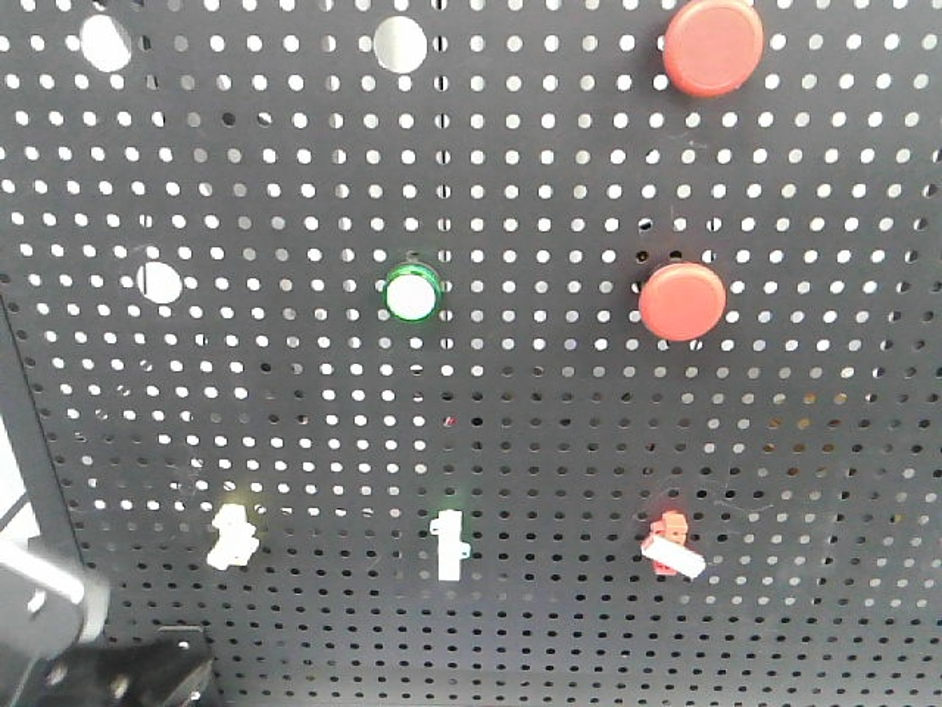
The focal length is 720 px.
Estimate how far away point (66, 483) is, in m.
0.427
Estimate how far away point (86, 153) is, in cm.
33.5
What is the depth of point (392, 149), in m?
0.329
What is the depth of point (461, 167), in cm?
33.1
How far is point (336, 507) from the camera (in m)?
0.420
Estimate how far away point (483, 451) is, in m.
0.400
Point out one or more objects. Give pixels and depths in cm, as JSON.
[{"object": "green illuminated push button", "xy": [412, 292], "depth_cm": 34.6}, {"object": "black perforated pegboard panel", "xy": [379, 352], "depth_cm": 37.5}]
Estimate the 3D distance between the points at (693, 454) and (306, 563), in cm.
23.8
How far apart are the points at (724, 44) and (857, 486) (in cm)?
25.9
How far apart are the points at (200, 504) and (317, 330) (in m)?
0.143
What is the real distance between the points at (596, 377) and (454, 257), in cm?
9.8
